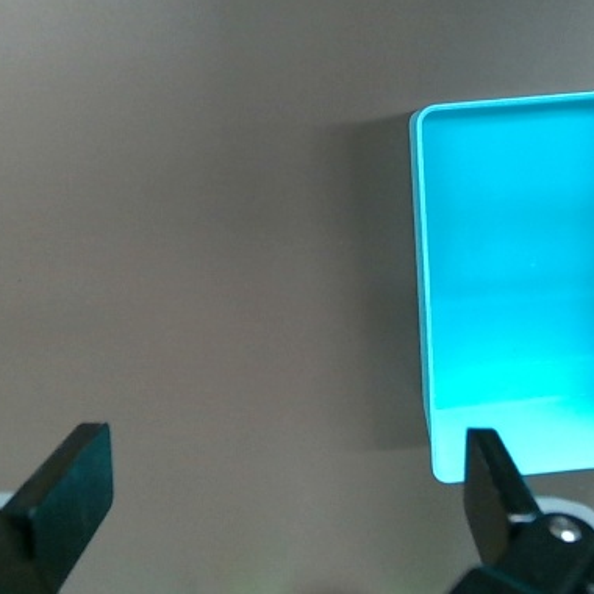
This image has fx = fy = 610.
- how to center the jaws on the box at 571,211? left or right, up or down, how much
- 22.4 centimeters to the right, 2.5 centimeters up
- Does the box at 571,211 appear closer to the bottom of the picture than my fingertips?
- No
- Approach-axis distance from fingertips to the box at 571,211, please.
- Around 37.3 centimeters
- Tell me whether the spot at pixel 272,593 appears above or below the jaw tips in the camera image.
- Below
